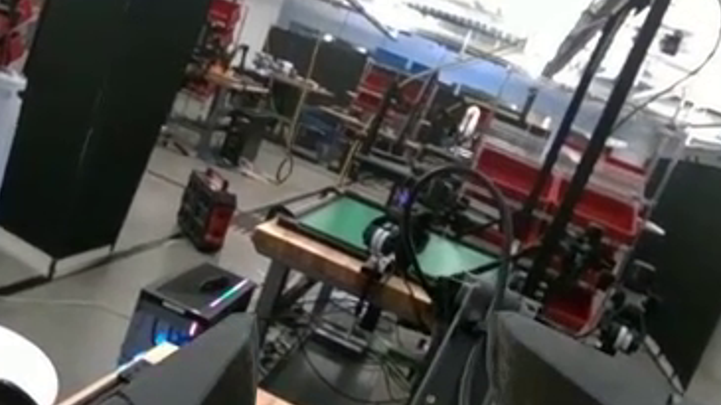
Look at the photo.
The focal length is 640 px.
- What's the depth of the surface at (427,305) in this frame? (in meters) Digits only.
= 1.750
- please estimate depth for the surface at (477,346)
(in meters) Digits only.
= 0.389
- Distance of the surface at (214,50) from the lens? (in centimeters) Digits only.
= 575.2
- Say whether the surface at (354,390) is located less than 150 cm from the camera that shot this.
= no
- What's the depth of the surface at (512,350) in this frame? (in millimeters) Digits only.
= 96
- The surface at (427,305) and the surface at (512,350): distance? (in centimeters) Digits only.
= 168.2
